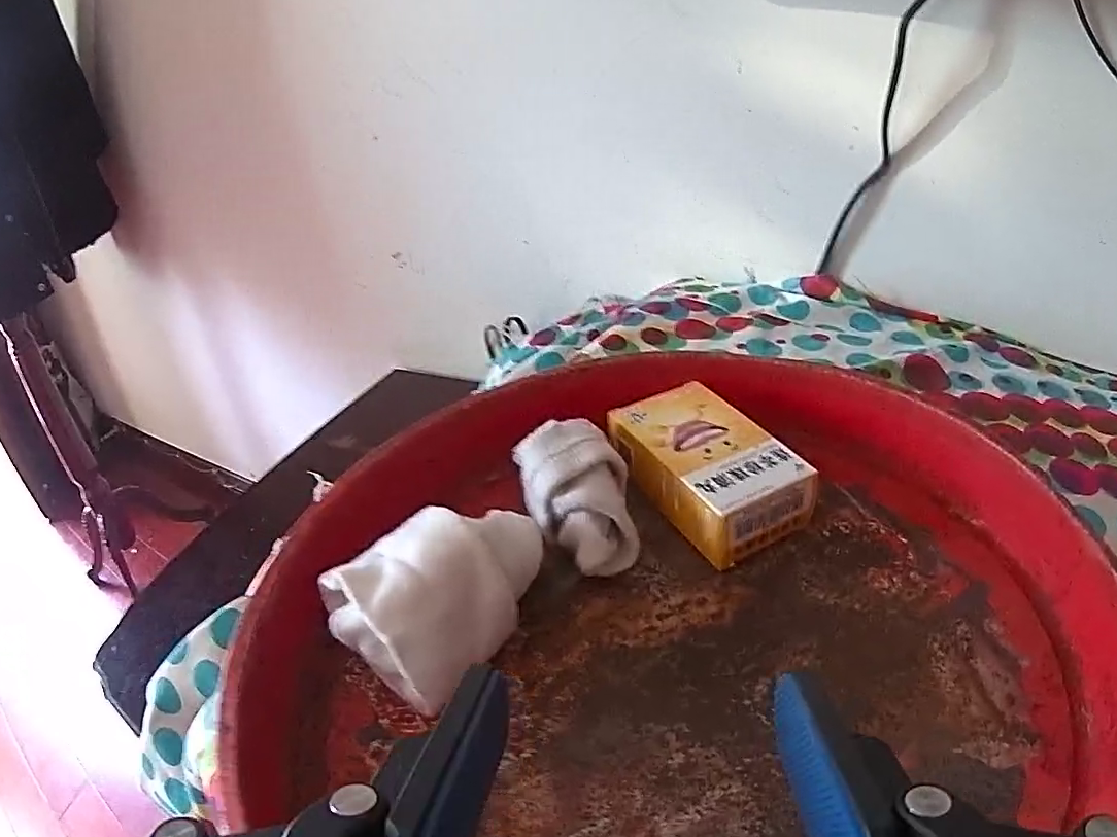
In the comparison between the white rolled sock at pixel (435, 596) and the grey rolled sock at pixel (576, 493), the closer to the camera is the white rolled sock.
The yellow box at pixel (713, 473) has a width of 6 centimetres.
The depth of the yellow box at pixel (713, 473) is 25 centimetres.
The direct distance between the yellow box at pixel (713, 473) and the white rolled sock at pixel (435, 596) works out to 12 centimetres.
